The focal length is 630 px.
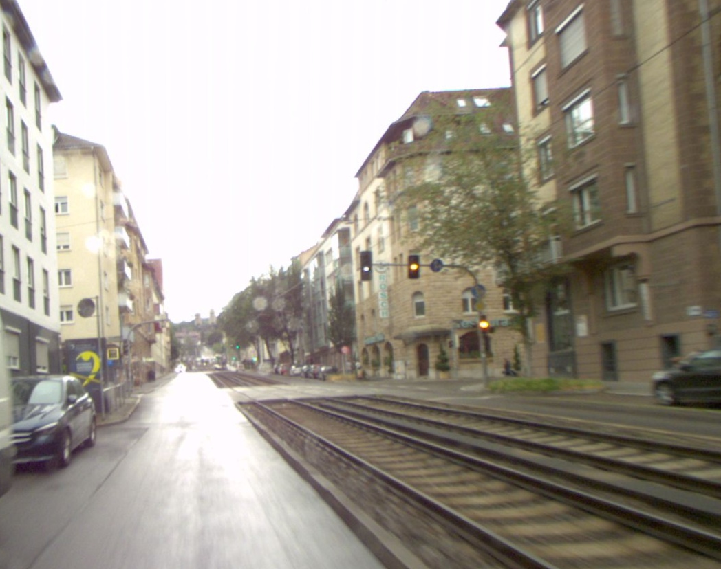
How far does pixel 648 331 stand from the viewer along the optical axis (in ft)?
85.4

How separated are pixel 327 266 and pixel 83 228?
38999 mm

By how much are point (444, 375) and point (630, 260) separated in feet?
78.6

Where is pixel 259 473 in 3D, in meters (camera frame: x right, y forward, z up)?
(-1.92, 11.35, -3.52)

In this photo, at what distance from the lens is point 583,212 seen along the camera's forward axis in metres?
28.7

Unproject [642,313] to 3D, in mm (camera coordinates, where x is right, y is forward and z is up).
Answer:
(9600, 26327, -1257)

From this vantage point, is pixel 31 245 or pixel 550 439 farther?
pixel 31 245

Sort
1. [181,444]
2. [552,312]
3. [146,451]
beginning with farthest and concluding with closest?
[552,312] → [181,444] → [146,451]

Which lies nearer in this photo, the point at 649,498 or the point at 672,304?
the point at 649,498

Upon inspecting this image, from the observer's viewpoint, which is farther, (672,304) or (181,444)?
(672,304)

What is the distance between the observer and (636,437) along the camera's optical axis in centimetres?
1493

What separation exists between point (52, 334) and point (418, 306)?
98.3ft

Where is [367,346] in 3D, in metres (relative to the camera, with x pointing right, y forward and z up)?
(-0.04, 61.71, -6.04)

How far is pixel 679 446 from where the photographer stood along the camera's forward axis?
13.5 metres

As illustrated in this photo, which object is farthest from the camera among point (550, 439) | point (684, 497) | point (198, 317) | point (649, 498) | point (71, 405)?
point (198, 317)

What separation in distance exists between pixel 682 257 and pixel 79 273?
36.3 meters

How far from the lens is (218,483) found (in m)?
10.2

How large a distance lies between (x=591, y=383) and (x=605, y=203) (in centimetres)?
748

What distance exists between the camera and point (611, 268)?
27968mm

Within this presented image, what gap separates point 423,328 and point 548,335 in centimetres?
1814

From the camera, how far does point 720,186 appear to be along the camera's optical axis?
24.3 m

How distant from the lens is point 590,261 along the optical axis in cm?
2742

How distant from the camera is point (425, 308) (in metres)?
50.2
